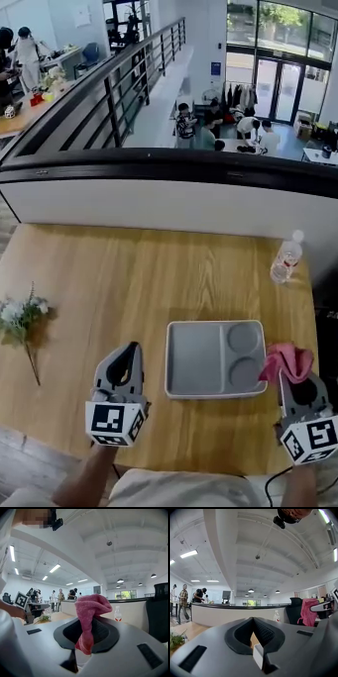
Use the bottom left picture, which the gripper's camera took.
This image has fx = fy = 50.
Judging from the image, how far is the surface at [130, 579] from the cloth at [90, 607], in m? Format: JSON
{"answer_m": 6.361}
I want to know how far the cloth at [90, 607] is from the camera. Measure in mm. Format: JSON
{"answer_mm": 84}
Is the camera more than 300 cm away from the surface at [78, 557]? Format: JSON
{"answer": false}
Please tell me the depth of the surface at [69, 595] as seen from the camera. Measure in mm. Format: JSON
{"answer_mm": 2669}
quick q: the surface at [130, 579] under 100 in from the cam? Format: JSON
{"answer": false}
